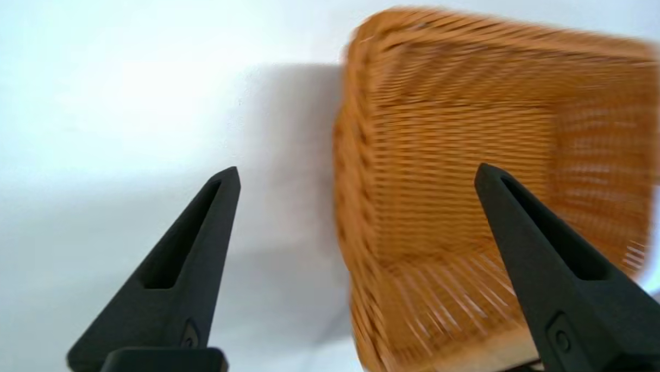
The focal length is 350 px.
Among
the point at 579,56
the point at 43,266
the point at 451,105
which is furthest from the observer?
the point at 451,105

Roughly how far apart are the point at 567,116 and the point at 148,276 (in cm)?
36.9

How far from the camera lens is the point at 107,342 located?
63 mm

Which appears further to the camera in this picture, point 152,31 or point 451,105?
point 451,105

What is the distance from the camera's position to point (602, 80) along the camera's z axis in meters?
0.276

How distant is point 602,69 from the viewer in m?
0.255

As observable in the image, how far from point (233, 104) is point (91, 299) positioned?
0.463 feet

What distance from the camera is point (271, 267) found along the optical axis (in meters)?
0.247

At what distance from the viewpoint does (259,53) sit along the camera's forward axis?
22.7 centimetres

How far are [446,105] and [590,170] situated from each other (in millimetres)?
154

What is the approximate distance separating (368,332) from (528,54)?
192 millimetres

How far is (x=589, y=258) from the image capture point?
81 mm

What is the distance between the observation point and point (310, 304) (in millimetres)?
263

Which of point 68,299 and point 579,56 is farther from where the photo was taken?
point 579,56

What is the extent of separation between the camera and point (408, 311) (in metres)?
0.233

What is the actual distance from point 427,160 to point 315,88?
104mm

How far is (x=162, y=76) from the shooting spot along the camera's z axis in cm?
20.5

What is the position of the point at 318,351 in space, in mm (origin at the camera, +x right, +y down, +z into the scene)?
(-9, 130, 271)

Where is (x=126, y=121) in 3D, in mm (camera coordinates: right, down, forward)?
(-115, -36, 200)

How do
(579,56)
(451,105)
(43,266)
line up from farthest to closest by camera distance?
(451,105), (579,56), (43,266)

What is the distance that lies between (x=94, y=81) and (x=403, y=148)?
0.656 feet

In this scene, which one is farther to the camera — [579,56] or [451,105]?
[451,105]

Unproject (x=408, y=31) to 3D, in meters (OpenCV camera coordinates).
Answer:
(0.038, -0.076, 0.172)
